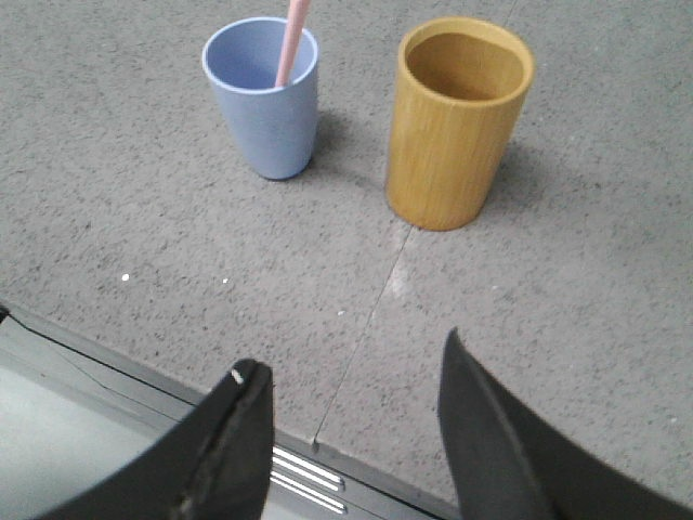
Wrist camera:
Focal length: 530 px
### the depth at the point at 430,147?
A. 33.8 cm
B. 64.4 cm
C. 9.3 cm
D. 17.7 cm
A.

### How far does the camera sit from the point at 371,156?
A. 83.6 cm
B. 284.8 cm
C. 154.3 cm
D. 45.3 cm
D.

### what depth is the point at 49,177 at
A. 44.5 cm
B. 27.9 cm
A.

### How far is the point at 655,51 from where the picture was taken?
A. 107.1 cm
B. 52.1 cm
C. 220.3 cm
B.

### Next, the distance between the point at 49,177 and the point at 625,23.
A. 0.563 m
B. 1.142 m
A.

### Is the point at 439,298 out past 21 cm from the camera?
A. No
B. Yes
B.

